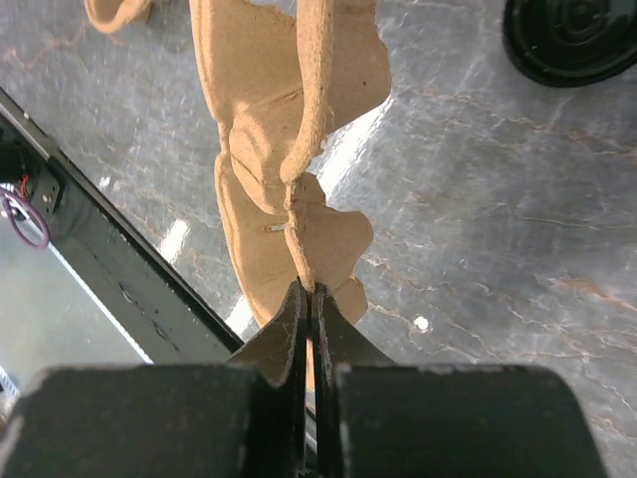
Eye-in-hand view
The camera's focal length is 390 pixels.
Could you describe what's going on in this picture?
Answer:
The dark fingers of a gripper reach in from the bottom, with their tips at a curvy, molded tan piece that looks like cardboard. Beneath it is a gray, marble-patterned surface with lighter and brownish veins, and a round black object sits on it at the top right. A dark edge runs diagonally along the left side, with a purplish loop beyond it.
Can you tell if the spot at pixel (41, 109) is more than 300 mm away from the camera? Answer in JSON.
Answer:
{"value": true}
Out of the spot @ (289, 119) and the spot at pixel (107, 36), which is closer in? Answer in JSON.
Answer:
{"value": "spot @ (289, 119)"}
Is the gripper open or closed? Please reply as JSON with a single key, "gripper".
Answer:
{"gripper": "closed"}
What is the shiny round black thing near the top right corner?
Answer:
A round black lid, or something like one.
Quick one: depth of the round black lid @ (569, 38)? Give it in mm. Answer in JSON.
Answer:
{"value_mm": 246}
